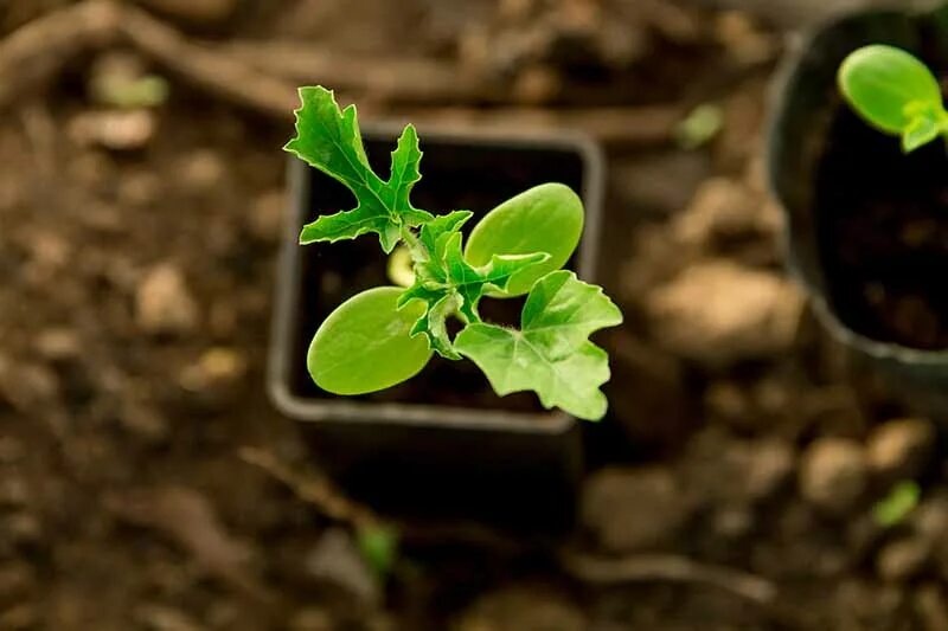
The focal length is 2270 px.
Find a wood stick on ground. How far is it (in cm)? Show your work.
Pixel: (562, 120)
Endpoints: (398, 115), (676, 124)
Apparent size = sqrt((676 - 398)**2 + (124 - 115)**2) = 278 px
Actual size ~ 7.7 cm
Depth = focal length * actual size / apparent size = 2270 * 7.7 / 278 = 62.9 cm
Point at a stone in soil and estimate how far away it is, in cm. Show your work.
Pixel: (725, 313)
Endpoints: (647, 313), (801, 314)
Apparent size = sqrt((801 - 647)**2 + (314 - 313)**2) = 154 px
Actual size ~ 4.1 cm
Depth = focal length * actual size / apparent size = 2270 * 4.1 / 154 = 60.4 cm
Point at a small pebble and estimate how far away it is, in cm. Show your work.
Pixel: (833, 474)
Endpoints: (827, 512), (840, 438)
Apparent size = sqrt((840 - 827)**2 + (512 - 438)**2) = 75 px
Actual size ~ 2.0 cm
Depth = focal length * actual size / apparent size = 2270 * 2.0 / 75 = 60.5 cm
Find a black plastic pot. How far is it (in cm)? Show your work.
Pixel: (443, 400)
Endpoints: (422, 127), (440, 517)
Apparent size = sqrt((440 - 422)**2 + (517 - 127)**2) = 390 px
Actual size ~ 9.7 cm
Depth = focal length * actual size / apparent size = 2270 * 9.7 / 390 = 56.5 cm
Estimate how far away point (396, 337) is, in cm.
43.6
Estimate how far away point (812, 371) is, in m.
0.612
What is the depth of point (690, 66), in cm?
63.7
